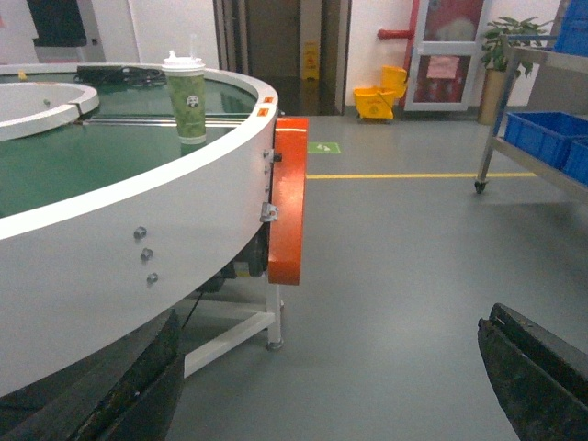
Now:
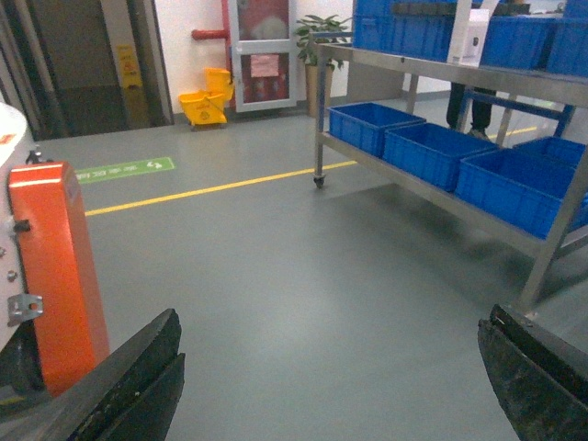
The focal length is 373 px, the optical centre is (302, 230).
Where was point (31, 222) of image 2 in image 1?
[283, 156]
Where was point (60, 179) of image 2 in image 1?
[305, 130]
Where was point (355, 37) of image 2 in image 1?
[558, 40]
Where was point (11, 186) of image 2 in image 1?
[276, 129]
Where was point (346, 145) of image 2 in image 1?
[521, 153]
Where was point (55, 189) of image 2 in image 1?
[302, 136]
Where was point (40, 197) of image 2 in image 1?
[291, 140]
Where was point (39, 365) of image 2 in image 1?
[265, 257]
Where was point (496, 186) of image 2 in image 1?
out of view
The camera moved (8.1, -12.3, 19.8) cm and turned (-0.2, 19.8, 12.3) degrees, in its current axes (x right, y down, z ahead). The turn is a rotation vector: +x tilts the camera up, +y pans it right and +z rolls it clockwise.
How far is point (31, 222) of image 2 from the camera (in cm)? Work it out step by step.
Match in image 1: (283, 156)
Lens distortion: small
With the camera's turn undone = (283, 156) rotated by (0.2, -19.8, -12.3) degrees = (129, 169)
Parallax in x = 129 − 31 = 98 px
Pixels from centre = 129 − 302 = -173 px
Depth = (focal length × move right − pixels from centre × move ahead) / parallax = (373 × 8.1 − (-173) × 19.8) / 98 = (3021.3 − (-3425.4)) / 98 = 6446.7 / 98 = 65.8 cm
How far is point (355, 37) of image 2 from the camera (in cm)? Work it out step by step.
Match in image 1: (558, 40)
Lens distortion: small
With the camera's turn undone = (558, 40) rotated by (0.2, -19.8, -12.3) degrees = (363, 33)
Parallax in x = 363 − 355 = 8 px, too small to triangulate
Estimated depth ≈ 209.0 cm
